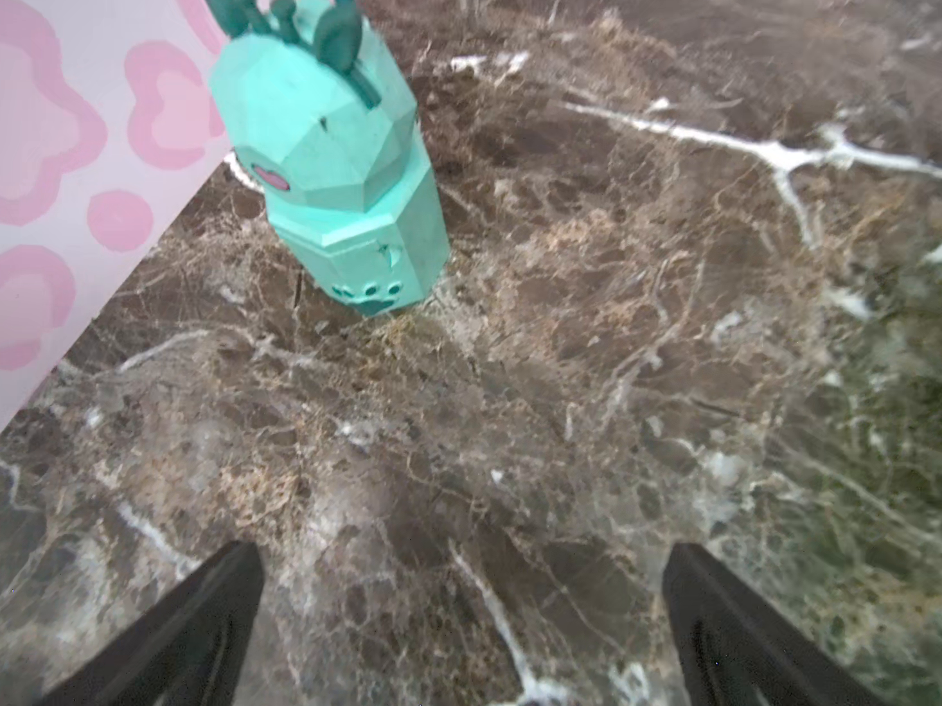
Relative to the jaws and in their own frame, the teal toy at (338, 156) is 33mm to the left, 72mm up and 60mm forward.
